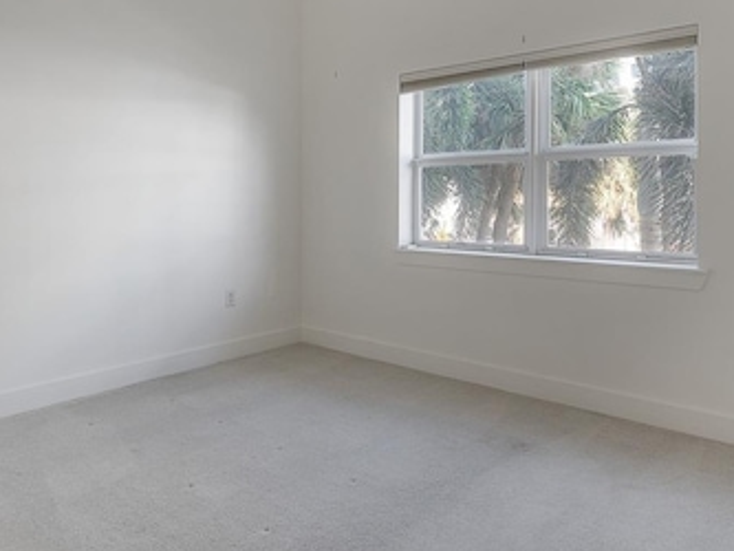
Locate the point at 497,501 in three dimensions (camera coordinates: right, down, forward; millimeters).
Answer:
(470, 810, 2372)

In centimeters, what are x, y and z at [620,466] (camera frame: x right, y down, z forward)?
(104, 77, 267)

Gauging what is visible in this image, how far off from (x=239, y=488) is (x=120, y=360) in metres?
1.52

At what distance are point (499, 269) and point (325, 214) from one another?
1.43 m

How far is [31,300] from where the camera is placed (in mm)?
3192

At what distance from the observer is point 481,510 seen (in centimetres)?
231

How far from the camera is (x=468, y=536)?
2148 mm

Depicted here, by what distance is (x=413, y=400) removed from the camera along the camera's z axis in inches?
136

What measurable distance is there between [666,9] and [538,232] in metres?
1.27

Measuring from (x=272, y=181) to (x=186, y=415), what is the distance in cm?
182

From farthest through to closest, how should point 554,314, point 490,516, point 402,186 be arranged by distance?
point 402,186 → point 554,314 → point 490,516

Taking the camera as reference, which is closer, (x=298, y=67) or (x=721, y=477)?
(x=721, y=477)

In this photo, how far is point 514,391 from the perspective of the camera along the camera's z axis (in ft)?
11.7

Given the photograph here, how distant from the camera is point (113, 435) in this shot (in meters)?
2.92

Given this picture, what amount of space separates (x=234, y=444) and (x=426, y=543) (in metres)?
1.09

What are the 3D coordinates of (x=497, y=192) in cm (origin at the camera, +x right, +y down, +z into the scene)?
(77, -51, 369)

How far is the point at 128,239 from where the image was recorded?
3.57m

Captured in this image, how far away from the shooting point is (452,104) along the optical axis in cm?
384

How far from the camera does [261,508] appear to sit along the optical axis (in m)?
2.31

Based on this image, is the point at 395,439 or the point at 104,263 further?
the point at 104,263

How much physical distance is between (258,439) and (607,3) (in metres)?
2.70

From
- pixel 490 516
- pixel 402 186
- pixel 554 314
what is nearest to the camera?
pixel 490 516

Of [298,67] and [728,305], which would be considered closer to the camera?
[728,305]
